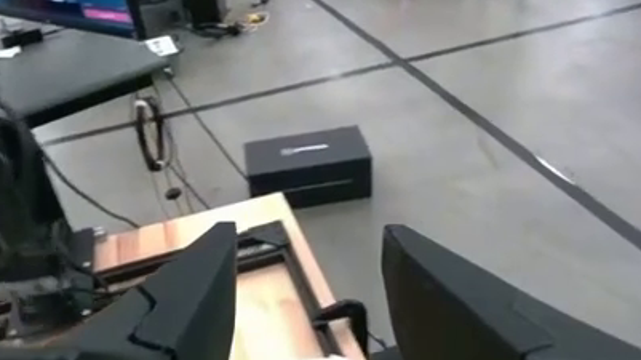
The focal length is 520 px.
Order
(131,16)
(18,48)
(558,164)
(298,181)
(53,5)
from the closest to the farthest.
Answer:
(131,16) → (53,5) → (18,48) → (298,181) → (558,164)

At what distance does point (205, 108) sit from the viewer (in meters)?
3.130

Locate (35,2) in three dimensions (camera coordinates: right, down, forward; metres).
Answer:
(-0.662, -0.413, 1.118)

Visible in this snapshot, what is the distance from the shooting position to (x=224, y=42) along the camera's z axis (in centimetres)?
394.3

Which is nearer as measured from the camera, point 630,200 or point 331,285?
point 331,285

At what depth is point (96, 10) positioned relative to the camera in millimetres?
1000

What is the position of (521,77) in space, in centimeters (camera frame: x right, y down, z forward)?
(118.1, -61.1, 319.5)

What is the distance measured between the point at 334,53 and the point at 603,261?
2206mm

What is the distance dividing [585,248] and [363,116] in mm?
1308

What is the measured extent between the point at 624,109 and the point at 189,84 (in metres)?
2.524

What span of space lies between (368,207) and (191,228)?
146.0 centimetres

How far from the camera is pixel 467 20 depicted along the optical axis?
3.972 meters

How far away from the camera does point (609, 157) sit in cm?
251.5

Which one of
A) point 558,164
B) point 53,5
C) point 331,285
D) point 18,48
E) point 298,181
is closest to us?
point 53,5

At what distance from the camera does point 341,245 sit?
213.0cm

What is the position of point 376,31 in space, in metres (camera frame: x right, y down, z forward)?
(0.412, -1.124, 3.934)

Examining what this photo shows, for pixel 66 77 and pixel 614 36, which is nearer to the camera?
pixel 66 77

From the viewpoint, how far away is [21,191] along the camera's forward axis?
2.142 feet

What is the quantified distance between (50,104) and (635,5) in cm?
422.0

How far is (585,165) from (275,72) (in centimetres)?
189.9

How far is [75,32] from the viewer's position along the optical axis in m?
1.406

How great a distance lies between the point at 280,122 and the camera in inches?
115.30

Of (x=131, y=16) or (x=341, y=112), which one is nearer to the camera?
(x=131, y=16)
